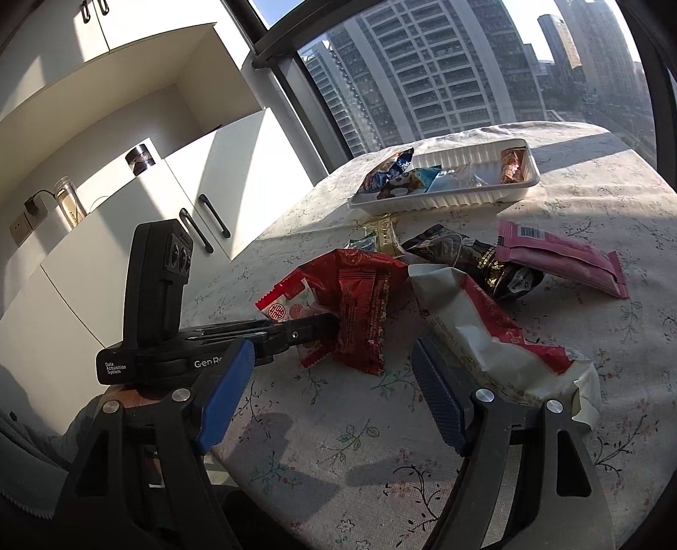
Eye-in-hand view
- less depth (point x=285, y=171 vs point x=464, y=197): point x=464, y=197
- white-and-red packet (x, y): x=489, y=341
